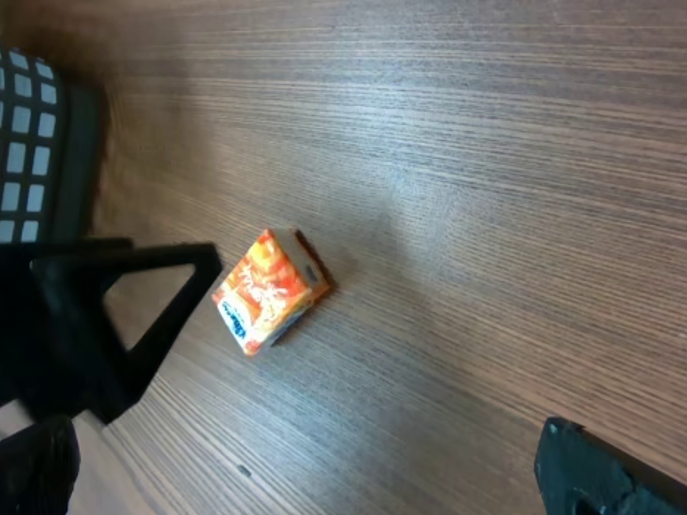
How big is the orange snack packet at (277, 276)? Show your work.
True span ≈ 7.2 cm
Edges: (228, 324), (306, 250)
Span in pixels = √((306 − 228)² + (324 − 250)²) = 108 px
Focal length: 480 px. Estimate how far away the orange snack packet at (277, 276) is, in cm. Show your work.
Depth = focal length × true span / span in pixels = 480 × 7.2 / 108 = 32.0 cm
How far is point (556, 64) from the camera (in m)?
0.22
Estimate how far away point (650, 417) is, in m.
0.20
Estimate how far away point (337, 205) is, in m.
0.30
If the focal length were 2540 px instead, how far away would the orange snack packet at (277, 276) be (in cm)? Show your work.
Depth = focal length × true span / span in pixels = 2540 × 7.2 / 108 = 169.3 cm
